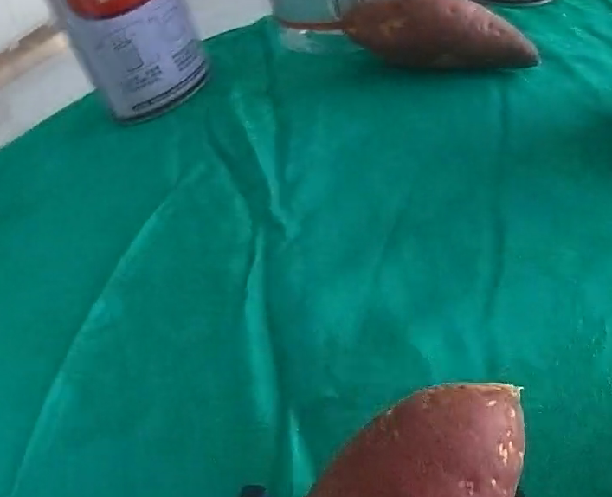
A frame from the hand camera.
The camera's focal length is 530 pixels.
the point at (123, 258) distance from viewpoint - 209 millimetres
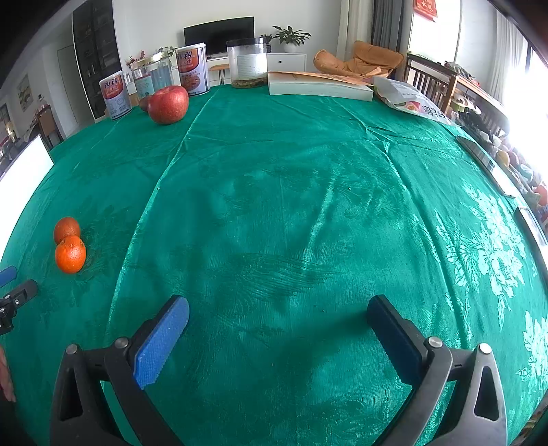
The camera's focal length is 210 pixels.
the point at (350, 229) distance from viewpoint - 159 millimetres
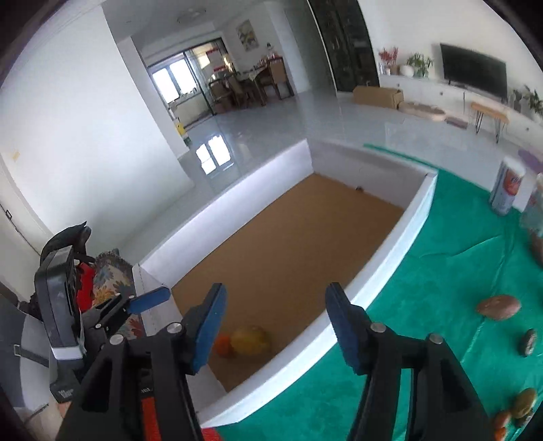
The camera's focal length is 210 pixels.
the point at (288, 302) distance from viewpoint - 296 millimetres
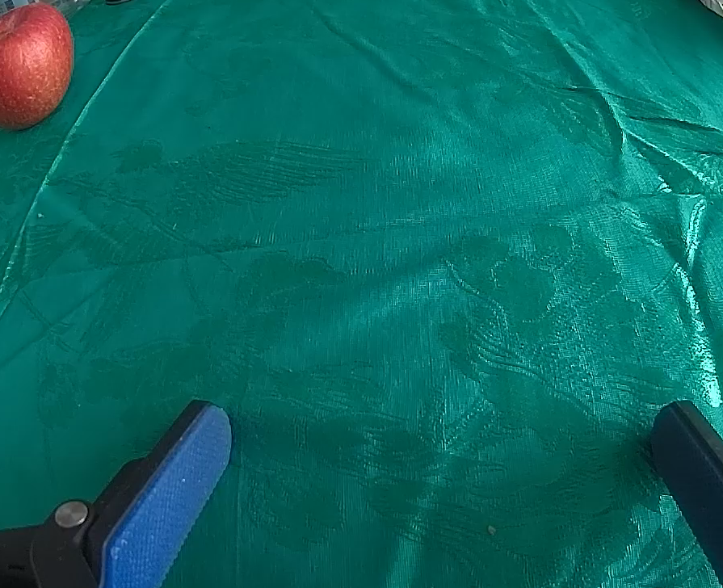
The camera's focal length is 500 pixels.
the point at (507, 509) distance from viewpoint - 112 millimetres
